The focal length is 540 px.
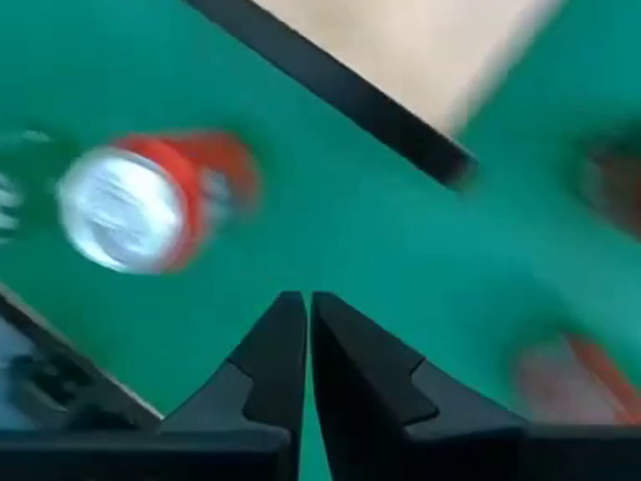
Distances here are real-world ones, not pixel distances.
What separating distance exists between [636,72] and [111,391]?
0.393 m

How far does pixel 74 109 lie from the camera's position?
35.0cm

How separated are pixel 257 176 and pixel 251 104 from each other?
4.5cm

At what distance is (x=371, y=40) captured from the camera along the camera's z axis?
0.899 ft

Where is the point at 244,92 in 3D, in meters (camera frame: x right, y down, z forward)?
(-0.047, -0.091, 0.331)

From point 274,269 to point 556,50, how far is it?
20.6 cm

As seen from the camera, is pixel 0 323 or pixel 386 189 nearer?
pixel 386 189

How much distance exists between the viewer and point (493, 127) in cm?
31.8

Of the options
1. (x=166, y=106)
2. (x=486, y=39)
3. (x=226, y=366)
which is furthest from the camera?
(x=166, y=106)

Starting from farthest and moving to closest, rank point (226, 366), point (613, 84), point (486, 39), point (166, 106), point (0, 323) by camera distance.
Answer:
point (0, 323) > point (166, 106) > point (613, 84) > point (486, 39) > point (226, 366)

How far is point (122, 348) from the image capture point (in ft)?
1.277

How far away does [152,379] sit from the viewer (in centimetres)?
39.2

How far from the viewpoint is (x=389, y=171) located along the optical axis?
332 mm

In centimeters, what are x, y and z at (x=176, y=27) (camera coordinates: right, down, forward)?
(-9.0, -13.3, 32.7)

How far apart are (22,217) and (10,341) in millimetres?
150

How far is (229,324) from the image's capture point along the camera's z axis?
1.220 feet

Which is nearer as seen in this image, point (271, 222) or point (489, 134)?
point (489, 134)

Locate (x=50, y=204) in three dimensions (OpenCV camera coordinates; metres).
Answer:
(-0.171, -0.023, 0.328)

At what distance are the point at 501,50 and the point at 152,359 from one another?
300 millimetres

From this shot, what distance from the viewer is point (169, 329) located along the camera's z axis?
1.246ft

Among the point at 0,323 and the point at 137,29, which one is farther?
the point at 0,323

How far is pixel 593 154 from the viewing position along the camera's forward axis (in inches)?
12.35
